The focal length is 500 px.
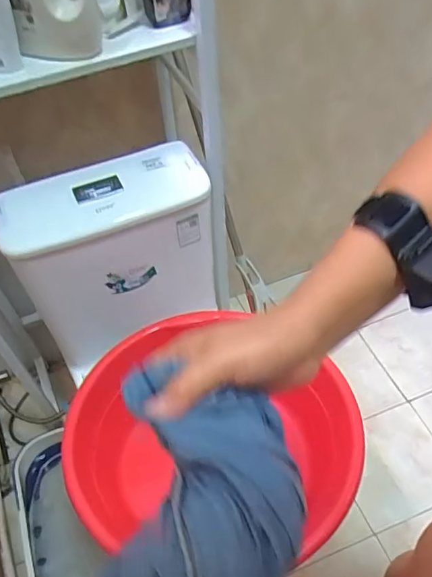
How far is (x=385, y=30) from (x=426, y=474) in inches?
44.14

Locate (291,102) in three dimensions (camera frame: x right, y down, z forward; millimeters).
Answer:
(191, -423, 1369)

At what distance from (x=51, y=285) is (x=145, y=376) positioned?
0.664m

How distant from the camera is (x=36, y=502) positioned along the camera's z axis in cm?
116.2

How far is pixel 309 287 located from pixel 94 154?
3.601 ft

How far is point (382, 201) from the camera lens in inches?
14.18

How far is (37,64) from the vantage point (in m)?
0.837

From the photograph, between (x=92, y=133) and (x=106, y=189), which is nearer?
(x=106, y=189)

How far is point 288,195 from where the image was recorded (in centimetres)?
157.5

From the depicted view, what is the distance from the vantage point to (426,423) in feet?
4.346

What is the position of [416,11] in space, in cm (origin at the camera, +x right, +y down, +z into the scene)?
(49.7, -63.7, 139.9)

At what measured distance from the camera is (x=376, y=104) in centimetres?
154.1

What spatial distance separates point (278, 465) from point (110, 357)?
0.625m

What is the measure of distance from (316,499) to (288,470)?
455mm

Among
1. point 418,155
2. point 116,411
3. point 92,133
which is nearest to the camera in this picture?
point 418,155

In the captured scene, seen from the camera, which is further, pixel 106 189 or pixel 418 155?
pixel 106 189

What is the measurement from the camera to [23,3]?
0.785 meters

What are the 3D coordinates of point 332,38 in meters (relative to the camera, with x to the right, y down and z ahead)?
(0.273, -0.538, 1.305)

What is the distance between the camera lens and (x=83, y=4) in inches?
31.06

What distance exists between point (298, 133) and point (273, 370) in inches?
48.12

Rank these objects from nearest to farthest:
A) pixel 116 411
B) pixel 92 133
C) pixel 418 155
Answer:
1. pixel 418 155
2. pixel 116 411
3. pixel 92 133

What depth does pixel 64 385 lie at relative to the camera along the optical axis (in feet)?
5.305

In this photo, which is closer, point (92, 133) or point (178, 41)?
point (178, 41)
